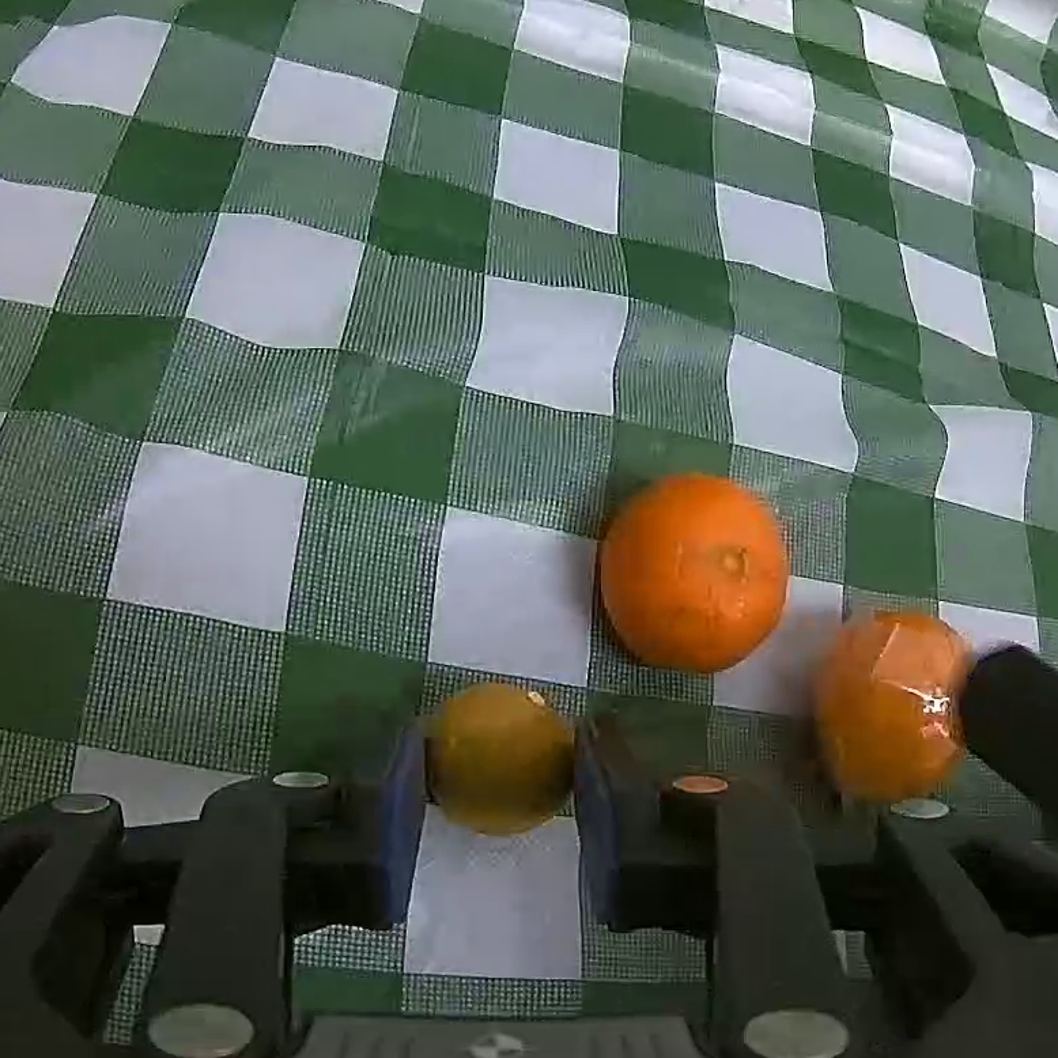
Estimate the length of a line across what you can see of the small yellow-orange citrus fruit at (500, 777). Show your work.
Actual size ≈ 2.3 cm
Edges: (500, 683), (500, 835)
Size in pixels = 835 - 683 = 152 px
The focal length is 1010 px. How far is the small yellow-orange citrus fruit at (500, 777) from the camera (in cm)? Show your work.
Distance from the camera = focal length × actual size / size in pixels = 1010 × 2.3 / 152 = 15.3 cm
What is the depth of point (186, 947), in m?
0.07
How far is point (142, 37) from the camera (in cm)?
22.9
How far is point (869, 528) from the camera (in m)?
0.23
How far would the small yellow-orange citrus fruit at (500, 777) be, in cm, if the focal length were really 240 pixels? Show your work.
Distance from the camera = focal length × actual size / size in pixels = 240 × 2.3 / 152 = 3.6 cm
